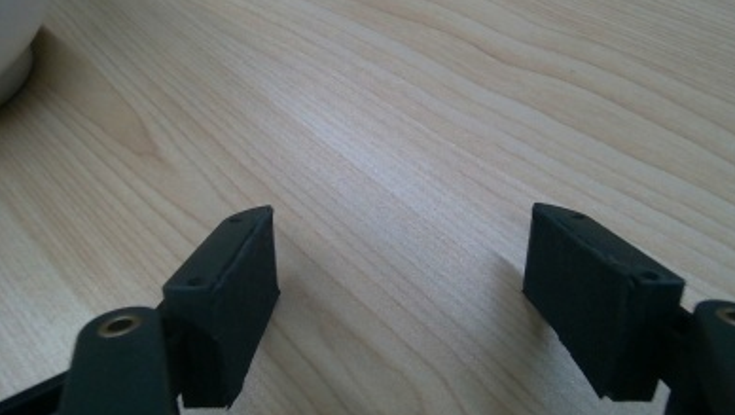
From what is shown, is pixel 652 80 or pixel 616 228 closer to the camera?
pixel 616 228

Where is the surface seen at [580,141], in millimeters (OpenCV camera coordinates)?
(68, -21, 131)

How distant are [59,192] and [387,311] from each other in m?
0.10

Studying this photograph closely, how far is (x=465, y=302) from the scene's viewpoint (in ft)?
0.34

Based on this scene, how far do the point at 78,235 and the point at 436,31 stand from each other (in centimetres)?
13.9

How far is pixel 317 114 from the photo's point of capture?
137 mm

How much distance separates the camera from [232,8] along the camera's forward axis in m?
0.17

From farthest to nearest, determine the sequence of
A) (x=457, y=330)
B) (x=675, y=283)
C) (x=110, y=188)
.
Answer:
(x=110, y=188) > (x=457, y=330) > (x=675, y=283)

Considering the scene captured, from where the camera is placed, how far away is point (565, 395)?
0.310 feet

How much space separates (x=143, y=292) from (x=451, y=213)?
8.6 cm

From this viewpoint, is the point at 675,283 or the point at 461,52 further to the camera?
the point at 461,52

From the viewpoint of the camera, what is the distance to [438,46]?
0.15 meters

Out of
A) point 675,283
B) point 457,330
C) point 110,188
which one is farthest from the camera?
point 110,188

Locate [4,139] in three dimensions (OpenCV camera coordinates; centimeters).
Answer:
(-11.7, -2.2, 13.2)

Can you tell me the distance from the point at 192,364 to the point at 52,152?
106 millimetres

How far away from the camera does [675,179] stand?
12.4 centimetres

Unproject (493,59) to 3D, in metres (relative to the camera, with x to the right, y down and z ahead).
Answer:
(0.046, -0.054, 0.150)

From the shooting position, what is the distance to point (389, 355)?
9.9 cm

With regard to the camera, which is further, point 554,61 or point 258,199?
point 554,61

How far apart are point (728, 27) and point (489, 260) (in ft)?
0.48

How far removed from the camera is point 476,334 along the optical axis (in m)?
0.10

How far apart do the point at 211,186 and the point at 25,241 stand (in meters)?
0.05

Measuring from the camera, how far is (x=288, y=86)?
143 millimetres
